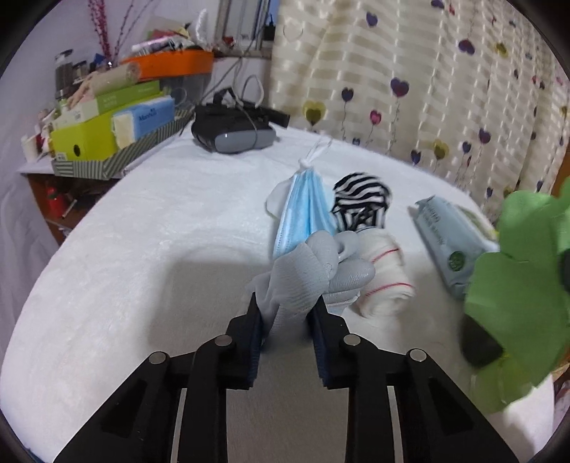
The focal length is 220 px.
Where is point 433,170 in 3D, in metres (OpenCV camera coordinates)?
(0.553, -0.266, 0.652)

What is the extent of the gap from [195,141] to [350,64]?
46.6 centimetres

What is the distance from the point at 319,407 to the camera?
4.34 inches

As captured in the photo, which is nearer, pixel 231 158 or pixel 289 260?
pixel 289 260

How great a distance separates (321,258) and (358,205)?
10.7 cm

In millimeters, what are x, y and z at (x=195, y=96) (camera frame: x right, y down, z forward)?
(-292, -473, 561)

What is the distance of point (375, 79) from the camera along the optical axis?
0.477 m

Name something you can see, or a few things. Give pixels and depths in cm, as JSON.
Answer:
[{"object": "grey glove", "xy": [306, 271], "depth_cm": 10.6}, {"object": "black-and-white striped sock", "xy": [362, 203], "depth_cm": 19.8}, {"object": "black headset", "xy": [232, 134], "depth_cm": 30.6}, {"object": "blue face mask", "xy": [306, 214], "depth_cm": 17.2}]

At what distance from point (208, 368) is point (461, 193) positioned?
0.669 meters

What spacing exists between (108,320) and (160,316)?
0.154 ft

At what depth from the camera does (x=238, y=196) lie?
0.253 meters

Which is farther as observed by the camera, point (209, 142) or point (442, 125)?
point (442, 125)

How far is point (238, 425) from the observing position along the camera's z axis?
0.095 meters

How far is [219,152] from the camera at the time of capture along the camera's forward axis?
324 mm

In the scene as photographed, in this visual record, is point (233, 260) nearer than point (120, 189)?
Yes

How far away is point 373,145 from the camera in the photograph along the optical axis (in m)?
0.634

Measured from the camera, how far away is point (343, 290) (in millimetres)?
122

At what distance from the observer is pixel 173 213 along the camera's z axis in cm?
21.4
